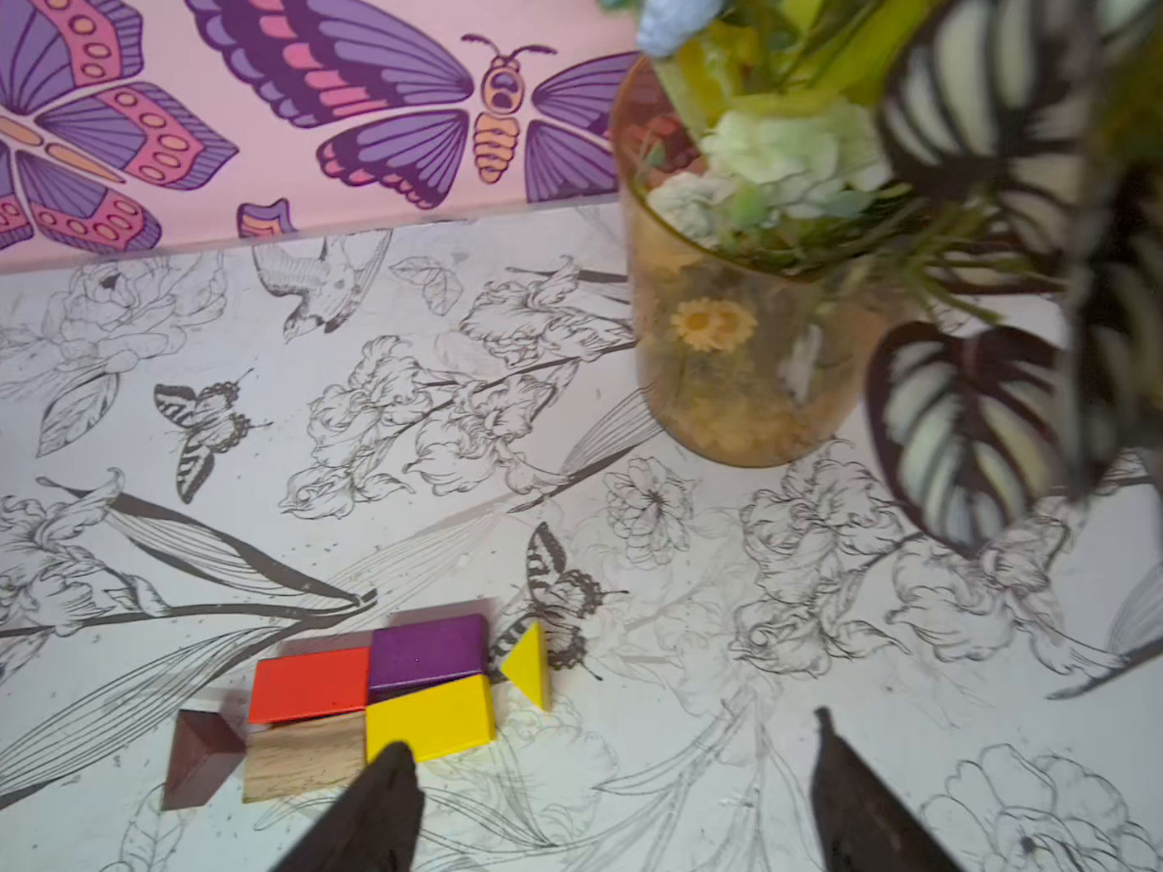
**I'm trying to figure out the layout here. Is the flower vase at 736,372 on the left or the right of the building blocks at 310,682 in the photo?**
right

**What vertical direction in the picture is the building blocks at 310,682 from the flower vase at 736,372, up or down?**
down

